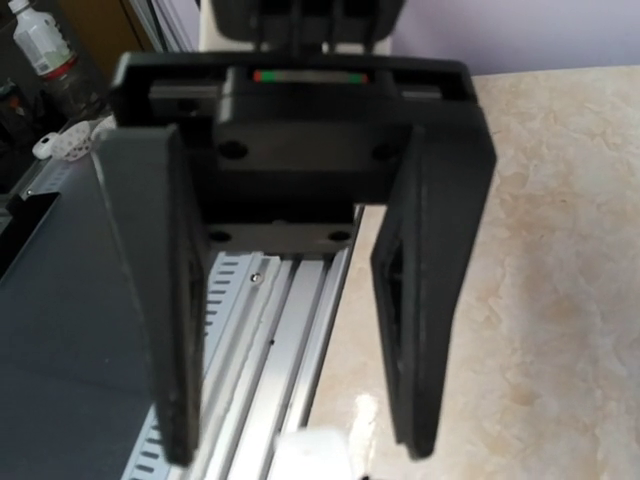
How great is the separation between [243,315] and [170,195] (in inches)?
12.58

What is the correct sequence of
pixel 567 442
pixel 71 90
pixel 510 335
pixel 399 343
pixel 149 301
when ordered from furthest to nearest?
pixel 71 90
pixel 510 335
pixel 567 442
pixel 399 343
pixel 149 301

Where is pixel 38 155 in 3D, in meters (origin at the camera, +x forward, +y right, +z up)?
(0.761, -0.448, 0.137)

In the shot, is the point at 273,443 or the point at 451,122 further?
the point at 273,443

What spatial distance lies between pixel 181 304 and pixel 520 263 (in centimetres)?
32.2

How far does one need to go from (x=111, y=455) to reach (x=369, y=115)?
0.36 metres

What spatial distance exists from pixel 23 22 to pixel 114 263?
0.47 meters

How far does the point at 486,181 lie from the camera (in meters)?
0.12

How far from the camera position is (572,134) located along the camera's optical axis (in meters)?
0.45

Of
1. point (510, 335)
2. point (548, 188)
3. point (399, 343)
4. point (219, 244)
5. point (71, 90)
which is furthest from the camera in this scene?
point (71, 90)

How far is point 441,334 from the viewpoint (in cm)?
11.3

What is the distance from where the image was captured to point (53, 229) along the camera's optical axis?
0.61 meters

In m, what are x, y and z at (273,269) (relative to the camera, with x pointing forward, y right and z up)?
(0.446, -0.036, -0.026)

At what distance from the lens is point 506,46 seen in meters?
0.56

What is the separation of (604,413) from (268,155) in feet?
0.90

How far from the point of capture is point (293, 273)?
1.454 feet

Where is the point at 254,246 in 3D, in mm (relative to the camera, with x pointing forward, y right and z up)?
(170, -20, -2)

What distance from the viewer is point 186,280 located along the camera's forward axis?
11.9cm

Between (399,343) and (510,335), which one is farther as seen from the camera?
(510,335)

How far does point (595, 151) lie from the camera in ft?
1.39

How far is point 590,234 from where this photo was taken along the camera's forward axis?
369 millimetres

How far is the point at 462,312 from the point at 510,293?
1.52 inches
